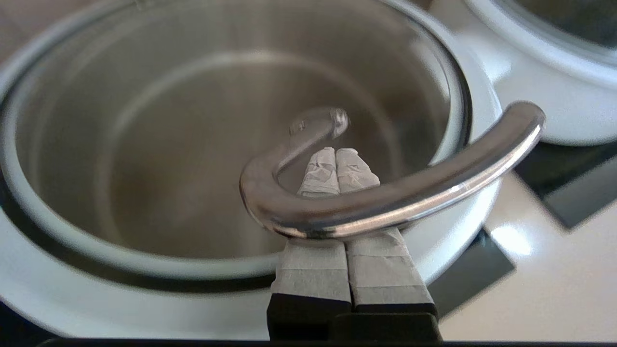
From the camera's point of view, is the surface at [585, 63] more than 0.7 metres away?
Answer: no
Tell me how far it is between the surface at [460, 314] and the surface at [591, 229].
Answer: 0.205 metres
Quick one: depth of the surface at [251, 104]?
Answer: 0.332 metres
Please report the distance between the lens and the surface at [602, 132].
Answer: 0.378 metres
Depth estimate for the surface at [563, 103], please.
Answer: 0.345 metres
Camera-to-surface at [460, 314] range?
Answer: 0.317 metres
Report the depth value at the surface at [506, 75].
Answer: 0.353 metres
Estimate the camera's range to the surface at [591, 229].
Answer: 0.371 metres
